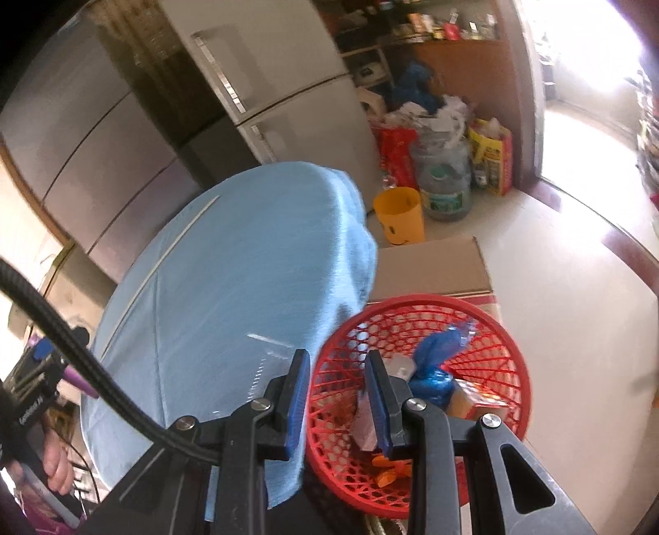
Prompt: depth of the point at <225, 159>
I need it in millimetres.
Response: The camera is 1332 millimetres from the point at <225, 159>.

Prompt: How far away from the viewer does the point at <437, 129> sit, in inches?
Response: Depth: 36.2 inches.

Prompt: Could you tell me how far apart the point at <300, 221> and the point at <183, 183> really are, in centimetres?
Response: It's about 69.7 centimetres.

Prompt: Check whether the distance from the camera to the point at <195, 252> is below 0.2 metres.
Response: No.

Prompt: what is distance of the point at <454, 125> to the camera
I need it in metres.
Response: 0.864 metres from the camera.

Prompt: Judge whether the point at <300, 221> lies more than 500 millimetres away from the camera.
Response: No.

